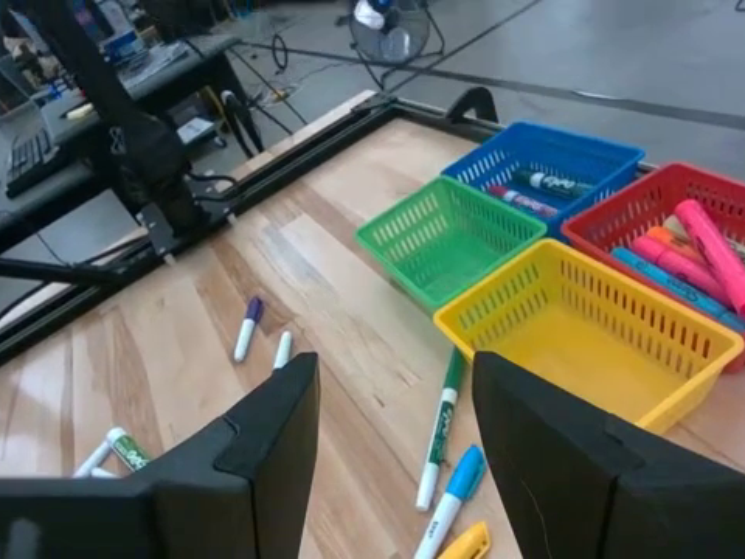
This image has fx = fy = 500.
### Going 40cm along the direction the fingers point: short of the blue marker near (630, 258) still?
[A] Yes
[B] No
[B] No

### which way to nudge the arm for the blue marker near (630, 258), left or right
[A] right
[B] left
[A] right

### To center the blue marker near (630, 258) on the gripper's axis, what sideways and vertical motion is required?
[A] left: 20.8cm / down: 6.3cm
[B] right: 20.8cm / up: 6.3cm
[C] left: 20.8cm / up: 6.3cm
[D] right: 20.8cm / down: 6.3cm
[D] right: 20.8cm / down: 6.3cm

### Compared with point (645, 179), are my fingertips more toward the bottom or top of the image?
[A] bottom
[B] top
[A] bottom

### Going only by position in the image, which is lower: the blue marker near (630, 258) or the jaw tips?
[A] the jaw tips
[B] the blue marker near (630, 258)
[A] the jaw tips

